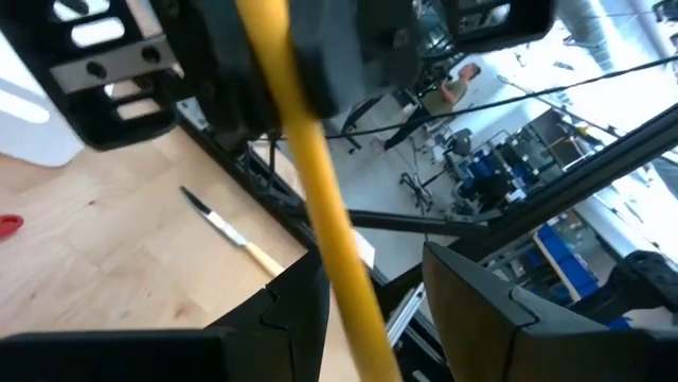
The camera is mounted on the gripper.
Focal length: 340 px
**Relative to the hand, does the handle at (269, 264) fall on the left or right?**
Confirmed: left.

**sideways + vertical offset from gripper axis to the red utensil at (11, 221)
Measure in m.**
Shift 0.256 m left and 0.049 m down.

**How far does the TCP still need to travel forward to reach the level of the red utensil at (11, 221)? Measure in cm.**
13.3 cm along the approach axis.

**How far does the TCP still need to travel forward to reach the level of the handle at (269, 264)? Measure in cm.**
About 28.9 cm along the axis.

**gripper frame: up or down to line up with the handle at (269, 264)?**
It's down.

